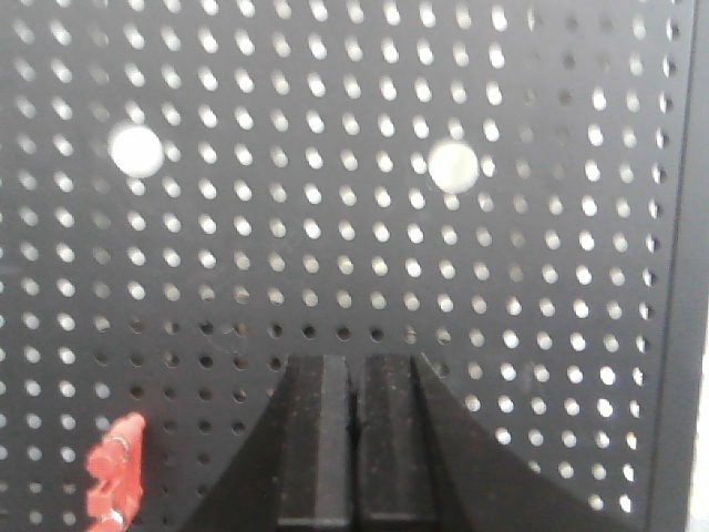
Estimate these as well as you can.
[request] What's the camera's distance to the red clip at (116, 471)?
[reply] 9.2 inches
[request] What's the camera's distance to the spot at pixel (517, 377)?
[reply] 10.2 inches
[request] What's the camera's distance to the spot at pixel (311, 399)?
[reply] 3.7 inches
